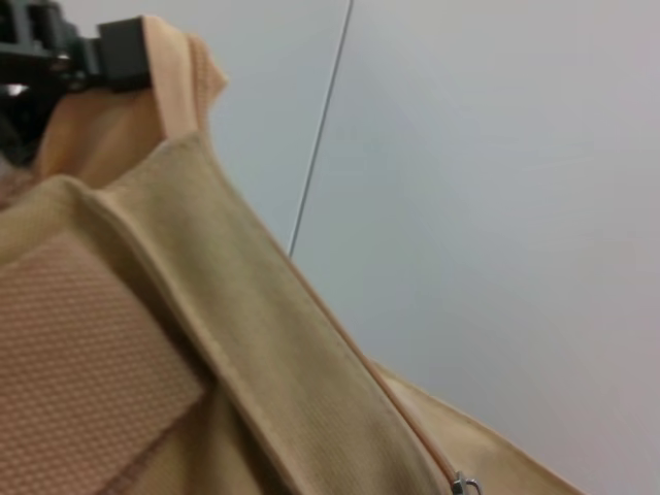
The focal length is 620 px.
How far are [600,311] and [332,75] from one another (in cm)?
26.4

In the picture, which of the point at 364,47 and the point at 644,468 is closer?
the point at 644,468

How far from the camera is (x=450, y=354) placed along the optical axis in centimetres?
41.1

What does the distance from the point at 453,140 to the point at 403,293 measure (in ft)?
0.380

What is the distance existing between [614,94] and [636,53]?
0.031 m

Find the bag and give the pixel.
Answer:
(170, 72)

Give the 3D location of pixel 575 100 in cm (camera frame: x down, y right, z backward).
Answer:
(-10.0, 16.0, -42.3)

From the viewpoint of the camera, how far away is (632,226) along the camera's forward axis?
0.392 meters

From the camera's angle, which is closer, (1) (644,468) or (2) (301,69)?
(1) (644,468)

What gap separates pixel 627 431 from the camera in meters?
0.362

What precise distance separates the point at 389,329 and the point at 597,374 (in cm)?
13.3

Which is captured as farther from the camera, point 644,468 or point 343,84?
point 343,84

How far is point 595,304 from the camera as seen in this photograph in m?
0.388

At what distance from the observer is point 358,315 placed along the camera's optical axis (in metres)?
0.444

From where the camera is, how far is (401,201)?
0.453 m

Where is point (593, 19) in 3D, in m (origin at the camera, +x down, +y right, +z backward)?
(-0.157, 0.174, -0.429)

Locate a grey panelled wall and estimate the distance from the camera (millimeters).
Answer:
[495, 206], 427 millimeters

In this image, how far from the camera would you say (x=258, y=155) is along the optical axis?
0.508 meters

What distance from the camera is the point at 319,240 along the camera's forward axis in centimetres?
47.2
